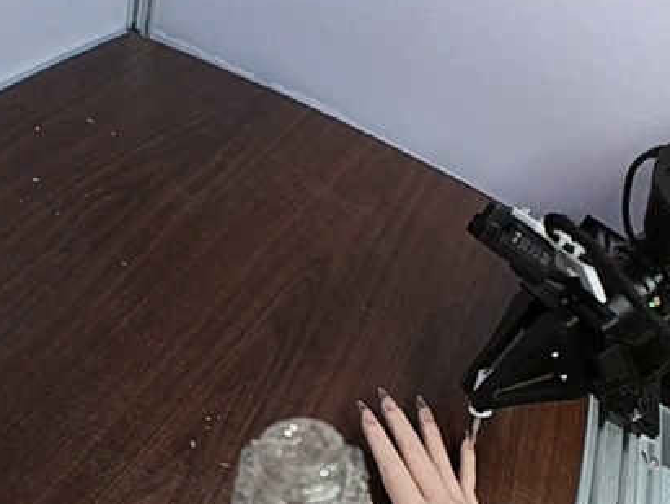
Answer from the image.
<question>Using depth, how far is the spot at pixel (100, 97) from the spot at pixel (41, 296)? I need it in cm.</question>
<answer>About 29.9 cm</answer>
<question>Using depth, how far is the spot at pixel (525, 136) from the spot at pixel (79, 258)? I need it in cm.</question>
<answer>About 52.3 cm</answer>
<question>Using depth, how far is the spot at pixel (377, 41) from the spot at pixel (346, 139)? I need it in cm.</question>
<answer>About 13.5 cm</answer>
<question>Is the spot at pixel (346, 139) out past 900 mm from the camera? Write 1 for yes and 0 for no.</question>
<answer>0</answer>
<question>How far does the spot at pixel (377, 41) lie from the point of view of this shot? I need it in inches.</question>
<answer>About 25.7 in</answer>
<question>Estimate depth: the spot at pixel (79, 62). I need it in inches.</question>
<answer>About 24.5 in</answer>
